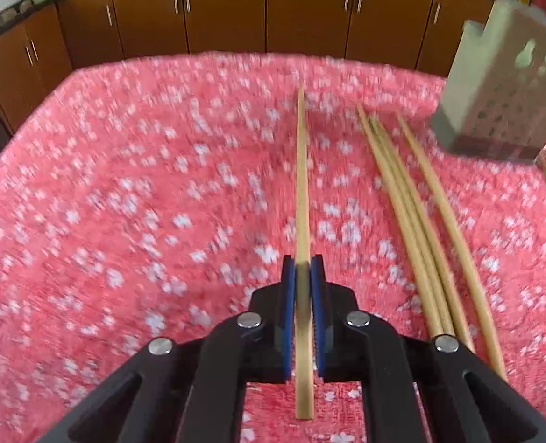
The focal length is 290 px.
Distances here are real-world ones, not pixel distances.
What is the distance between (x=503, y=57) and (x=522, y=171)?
0.410ft

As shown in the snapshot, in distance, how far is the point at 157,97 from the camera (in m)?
0.242

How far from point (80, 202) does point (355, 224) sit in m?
0.186

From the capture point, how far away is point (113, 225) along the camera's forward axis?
16.1cm

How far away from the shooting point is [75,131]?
0.717 ft

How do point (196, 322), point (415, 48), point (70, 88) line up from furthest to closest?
point (415, 48)
point (70, 88)
point (196, 322)

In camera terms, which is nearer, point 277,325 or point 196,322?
point 277,325

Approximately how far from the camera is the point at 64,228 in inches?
6.25

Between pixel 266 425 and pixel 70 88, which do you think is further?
pixel 70 88

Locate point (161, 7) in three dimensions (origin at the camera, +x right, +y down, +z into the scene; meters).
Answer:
(-0.520, -0.903, 0.920)

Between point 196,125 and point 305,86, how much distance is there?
11.1 centimetres

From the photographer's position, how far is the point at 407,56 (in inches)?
41.91

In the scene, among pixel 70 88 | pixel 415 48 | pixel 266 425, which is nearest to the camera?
pixel 266 425

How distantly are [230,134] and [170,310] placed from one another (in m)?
0.133

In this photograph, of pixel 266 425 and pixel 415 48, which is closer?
pixel 266 425

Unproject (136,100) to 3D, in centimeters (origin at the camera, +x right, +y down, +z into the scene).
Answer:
(-13.8, -11.4, 24.1)

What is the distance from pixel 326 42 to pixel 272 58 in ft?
3.306

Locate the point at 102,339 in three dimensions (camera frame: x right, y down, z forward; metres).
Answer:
(-0.090, 0.063, 0.121)

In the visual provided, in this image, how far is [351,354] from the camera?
0.216 ft

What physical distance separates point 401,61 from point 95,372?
145.2 centimetres

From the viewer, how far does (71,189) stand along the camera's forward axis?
178 millimetres

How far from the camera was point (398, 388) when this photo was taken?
0.160 ft

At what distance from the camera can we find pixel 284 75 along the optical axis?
26.0cm
